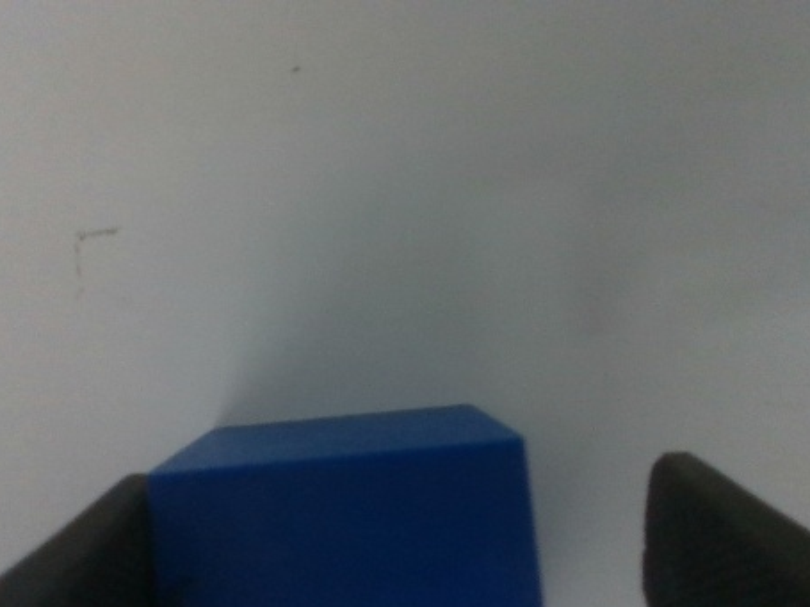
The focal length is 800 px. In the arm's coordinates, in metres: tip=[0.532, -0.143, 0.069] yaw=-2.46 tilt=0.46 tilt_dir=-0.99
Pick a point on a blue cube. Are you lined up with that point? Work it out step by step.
Blue cube: at (344, 524)
Where the gripper would land: (424, 518)
Gap right in the image ≈ -0.011 m
Gap up in the image ≈ 0.001 m
Image right, in the arm's axes = (cos(yaw), sin(yaw)) = (cos(-2.46), sin(-2.46)) = (-0.777, -0.630)
Image up, in the arm's axes = (-sin(yaw), cos(yaw)) = (0.630, -0.777)
Move = gap right × image right + gap up × image up = -0.011 × (-0.777, -0.630) + 0.001 × (0.630, -0.777) = (0.009, 0.006) m
Target = tip + move = (0.532, -0.143) + (0.009, 0.006) = (0.541, -0.137) m
Length of the move = √(0.009² + 0.006²) = 0.011 m
Lined up (within 0.02 m)? 0.011 < 0.02, so yes
